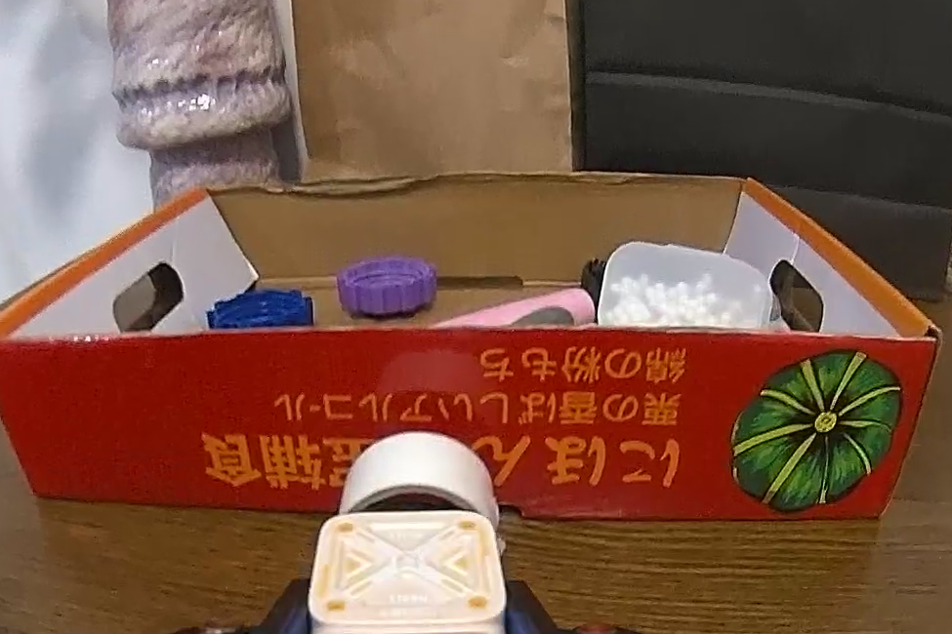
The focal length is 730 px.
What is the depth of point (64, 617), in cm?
20.8
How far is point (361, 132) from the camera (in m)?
0.498
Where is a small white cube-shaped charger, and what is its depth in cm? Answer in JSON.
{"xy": [404, 599], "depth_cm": 12.7}
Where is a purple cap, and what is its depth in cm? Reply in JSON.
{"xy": [386, 285], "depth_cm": 37.9}
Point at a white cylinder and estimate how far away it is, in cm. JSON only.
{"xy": [417, 472], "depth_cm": 19.3}
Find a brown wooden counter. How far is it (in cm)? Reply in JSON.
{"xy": [895, 599], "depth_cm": 18.6}
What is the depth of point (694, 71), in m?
0.378
